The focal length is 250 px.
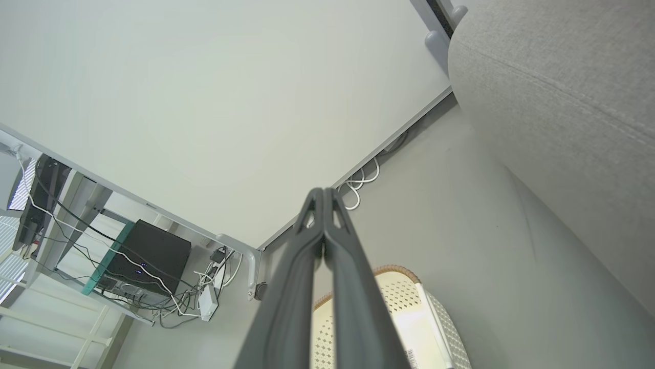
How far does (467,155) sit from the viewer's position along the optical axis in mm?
640

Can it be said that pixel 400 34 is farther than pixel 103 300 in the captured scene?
No

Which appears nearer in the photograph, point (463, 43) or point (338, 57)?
point (463, 43)

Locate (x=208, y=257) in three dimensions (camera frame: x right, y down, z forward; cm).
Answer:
(-81.8, 52.3, 173.7)

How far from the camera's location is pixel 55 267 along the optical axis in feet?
4.024

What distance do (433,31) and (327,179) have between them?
517 mm

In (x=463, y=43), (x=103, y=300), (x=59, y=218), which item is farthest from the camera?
(x=103, y=300)

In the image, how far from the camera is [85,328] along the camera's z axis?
195.5 centimetres

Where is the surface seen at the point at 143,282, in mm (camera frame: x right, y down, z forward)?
(-1172, 643, 1567)

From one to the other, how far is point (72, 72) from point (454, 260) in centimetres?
99.9

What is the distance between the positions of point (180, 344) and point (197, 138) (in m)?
1.188

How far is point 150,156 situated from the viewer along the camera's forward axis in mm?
741

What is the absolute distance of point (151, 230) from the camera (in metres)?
1.887

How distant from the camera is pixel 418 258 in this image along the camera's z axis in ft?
1.916

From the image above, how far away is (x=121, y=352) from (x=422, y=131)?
279.9 centimetres

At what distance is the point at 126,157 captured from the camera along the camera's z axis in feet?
2.410

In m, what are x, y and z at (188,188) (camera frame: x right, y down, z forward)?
(-0.454, 0.020, 0.822)

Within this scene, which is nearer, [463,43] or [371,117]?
[463,43]

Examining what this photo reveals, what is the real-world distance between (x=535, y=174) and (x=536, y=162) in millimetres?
37

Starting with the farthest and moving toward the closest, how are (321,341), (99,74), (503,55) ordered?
(99,74)
(321,341)
(503,55)

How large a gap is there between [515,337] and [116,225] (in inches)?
80.97

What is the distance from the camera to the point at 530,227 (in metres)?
0.453

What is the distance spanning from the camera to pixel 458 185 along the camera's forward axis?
61.0 cm
